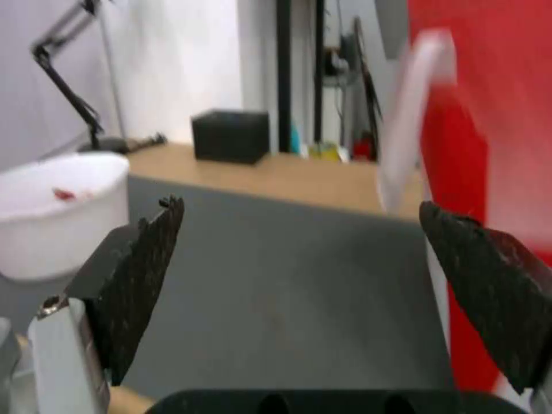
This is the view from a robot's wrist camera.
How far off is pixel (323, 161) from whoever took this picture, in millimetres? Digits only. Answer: 801
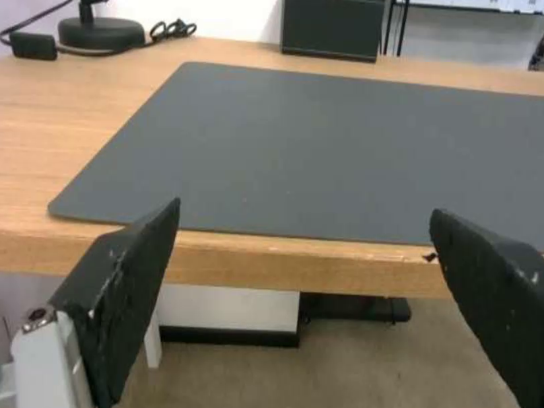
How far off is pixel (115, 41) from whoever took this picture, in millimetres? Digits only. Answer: 594
